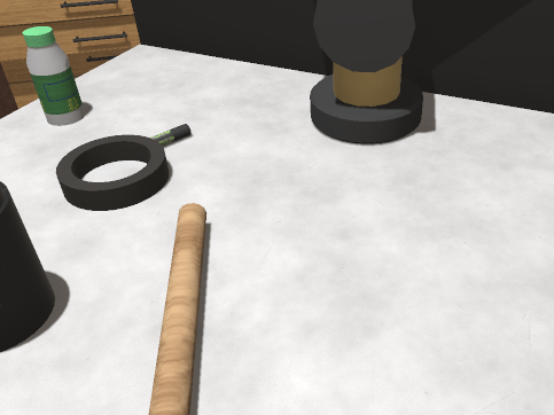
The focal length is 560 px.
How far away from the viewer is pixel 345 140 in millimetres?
624

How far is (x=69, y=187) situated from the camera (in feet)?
1.81

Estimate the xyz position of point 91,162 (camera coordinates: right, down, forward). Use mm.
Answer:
(-192, -48, 613)

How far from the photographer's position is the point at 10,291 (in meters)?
0.41

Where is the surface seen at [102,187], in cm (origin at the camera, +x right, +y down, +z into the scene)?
(-16.1, -1.9, 54.7)

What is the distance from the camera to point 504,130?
62.7 centimetres

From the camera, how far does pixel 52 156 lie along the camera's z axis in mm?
646

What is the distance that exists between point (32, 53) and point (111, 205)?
0.23 metres

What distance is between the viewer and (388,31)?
1.795 feet

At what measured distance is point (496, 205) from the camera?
20.34 inches

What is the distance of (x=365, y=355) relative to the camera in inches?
15.53

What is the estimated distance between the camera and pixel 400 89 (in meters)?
0.65

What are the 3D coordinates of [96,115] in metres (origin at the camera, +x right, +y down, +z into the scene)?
(-0.219, -0.114, 0.719)

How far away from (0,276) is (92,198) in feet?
0.52
